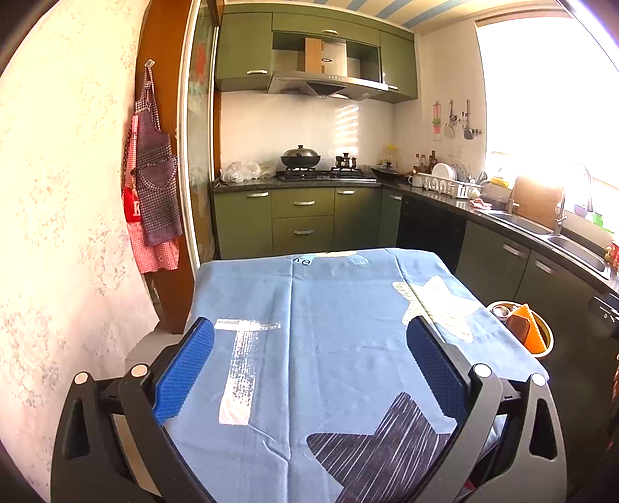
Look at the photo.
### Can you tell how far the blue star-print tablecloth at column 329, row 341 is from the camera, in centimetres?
36.3 centimetres

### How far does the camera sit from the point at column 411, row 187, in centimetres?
162.6 centimetres

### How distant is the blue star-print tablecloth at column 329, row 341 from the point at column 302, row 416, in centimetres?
14.3 centimetres

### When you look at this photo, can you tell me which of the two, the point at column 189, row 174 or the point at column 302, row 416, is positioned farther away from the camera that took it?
the point at column 189, row 174

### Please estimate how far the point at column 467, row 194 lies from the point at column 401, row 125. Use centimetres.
113.7 centimetres

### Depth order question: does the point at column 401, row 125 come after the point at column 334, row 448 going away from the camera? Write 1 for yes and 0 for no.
1

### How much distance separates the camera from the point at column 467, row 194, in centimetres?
128.2 centimetres

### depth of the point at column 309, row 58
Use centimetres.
142.1 centimetres

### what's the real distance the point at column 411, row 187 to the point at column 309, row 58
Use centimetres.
132.0 centimetres

